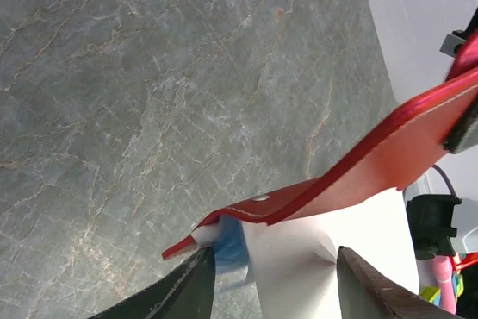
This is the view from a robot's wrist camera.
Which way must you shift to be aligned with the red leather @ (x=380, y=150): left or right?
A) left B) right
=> B
